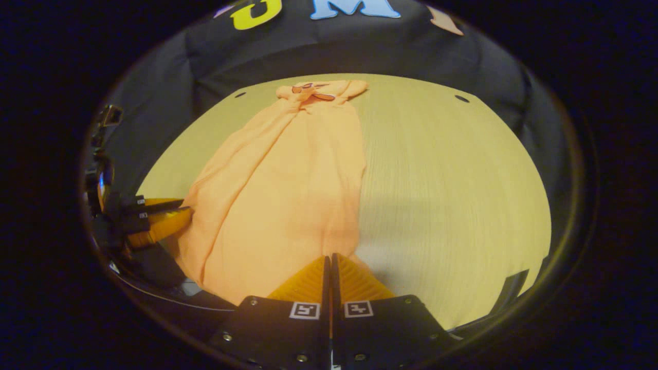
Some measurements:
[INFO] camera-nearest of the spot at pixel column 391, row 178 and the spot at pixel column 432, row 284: the spot at pixel column 432, row 284
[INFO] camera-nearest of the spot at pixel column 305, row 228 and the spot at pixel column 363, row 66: the spot at pixel column 305, row 228
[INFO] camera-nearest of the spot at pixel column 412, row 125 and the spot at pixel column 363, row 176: the spot at pixel column 363, row 176
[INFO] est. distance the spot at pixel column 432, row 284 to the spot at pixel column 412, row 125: 26.6 cm
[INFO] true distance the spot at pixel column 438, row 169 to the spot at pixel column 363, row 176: 10.3 cm
